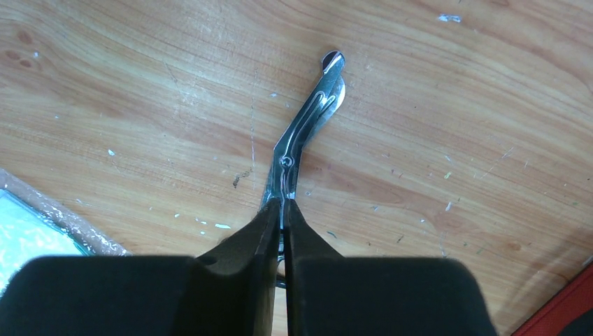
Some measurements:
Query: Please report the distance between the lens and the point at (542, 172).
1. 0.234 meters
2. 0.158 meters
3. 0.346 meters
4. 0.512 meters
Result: 2
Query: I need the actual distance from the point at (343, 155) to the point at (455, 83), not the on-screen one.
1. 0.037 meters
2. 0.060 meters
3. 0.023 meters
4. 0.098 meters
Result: 2
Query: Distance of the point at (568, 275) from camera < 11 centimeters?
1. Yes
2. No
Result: 2
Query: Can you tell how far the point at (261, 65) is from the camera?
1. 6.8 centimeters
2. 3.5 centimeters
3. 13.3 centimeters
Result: 3
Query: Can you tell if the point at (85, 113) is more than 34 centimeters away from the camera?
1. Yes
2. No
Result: 2
